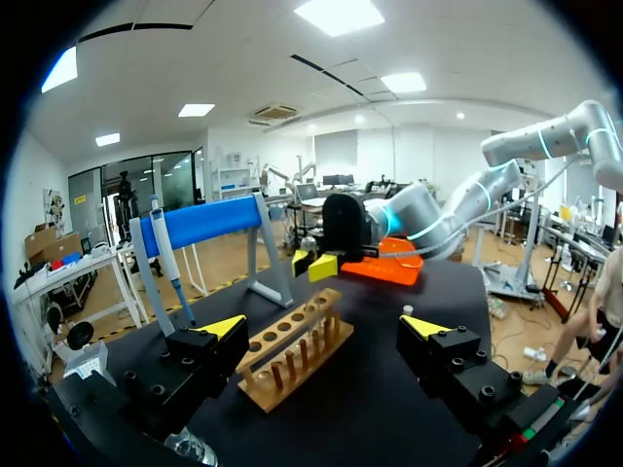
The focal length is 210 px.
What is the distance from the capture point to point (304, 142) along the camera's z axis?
6086 mm

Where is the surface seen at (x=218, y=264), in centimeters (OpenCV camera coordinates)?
(-147.0, 29.2, 267.8)

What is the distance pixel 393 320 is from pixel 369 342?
0.092 m

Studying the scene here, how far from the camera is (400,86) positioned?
7.672 feet

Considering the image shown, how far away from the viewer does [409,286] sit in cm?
55.1

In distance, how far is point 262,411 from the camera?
0.218 metres

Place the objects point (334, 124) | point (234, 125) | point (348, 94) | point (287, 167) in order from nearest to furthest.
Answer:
1. point (348, 94)
2. point (234, 125)
3. point (334, 124)
4. point (287, 167)

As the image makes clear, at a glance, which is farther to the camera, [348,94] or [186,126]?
[186,126]

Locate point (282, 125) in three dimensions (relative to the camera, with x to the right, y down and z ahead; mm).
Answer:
(-973, -2928, 4486)

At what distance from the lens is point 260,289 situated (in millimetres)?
543

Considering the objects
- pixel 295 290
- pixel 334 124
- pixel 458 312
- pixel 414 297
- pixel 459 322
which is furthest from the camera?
pixel 334 124

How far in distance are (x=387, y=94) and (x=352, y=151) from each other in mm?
2693

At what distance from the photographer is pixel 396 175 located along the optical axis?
4930mm

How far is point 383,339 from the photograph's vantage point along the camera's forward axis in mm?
366

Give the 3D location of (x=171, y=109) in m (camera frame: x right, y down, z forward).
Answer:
(-2.572, -2.304, 2.260)

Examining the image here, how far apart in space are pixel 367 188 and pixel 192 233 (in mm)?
2592

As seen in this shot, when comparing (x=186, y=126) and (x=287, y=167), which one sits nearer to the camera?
(x=186, y=126)

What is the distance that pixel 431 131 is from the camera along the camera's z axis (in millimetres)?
3993

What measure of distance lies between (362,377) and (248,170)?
5.305 m

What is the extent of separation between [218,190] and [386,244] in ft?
14.935

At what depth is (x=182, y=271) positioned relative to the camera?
2425mm

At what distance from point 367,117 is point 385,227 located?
4677 millimetres

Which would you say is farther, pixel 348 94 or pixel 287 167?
pixel 287 167
